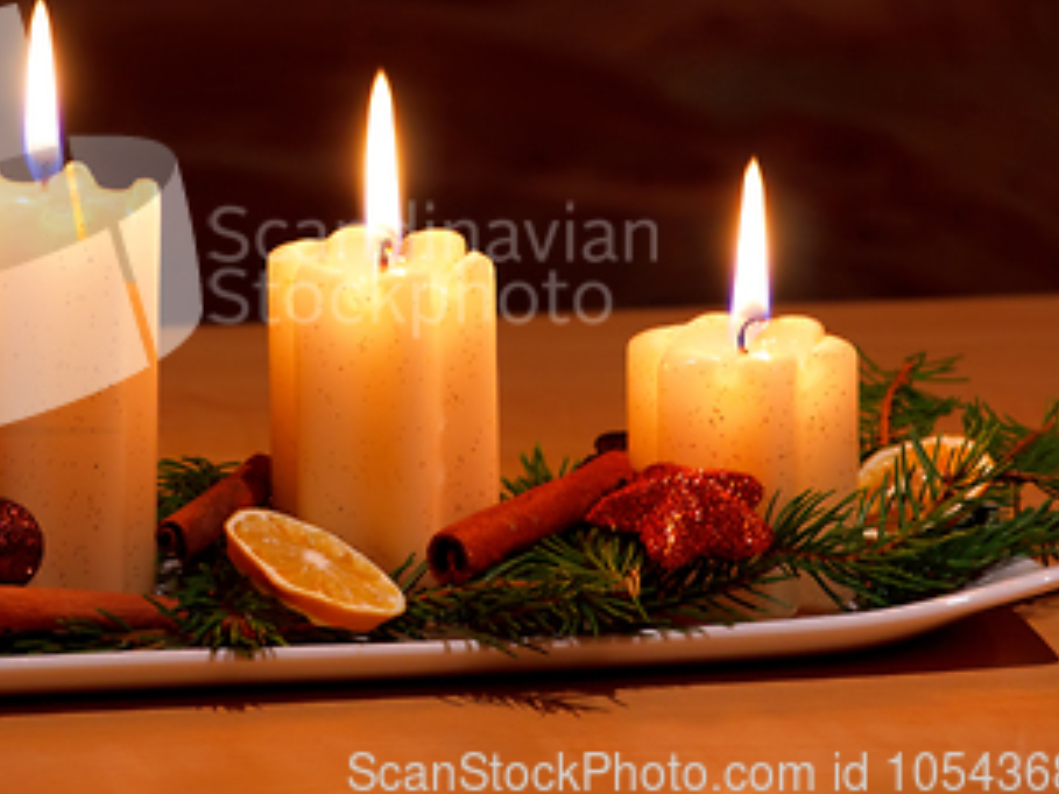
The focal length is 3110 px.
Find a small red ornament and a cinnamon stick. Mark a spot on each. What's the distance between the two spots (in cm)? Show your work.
Small red ornament: pixel (690, 515), depth ≈ 81.5 cm
Cinnamon stick: pixel (29, 606), depth ≈ 79.9 cm
Offset in the image plane ≈ 17.4 cm
Depth offset = 81.5 - 79.9 = 1.6 cm
Total distance = sqrt(offset in the image plane^2 + depth offset^2) = sqrt(17.4^2 + 1.6^2) = 17.5 cm
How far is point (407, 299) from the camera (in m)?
0.84
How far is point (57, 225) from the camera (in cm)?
82.3
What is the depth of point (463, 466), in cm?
86.0
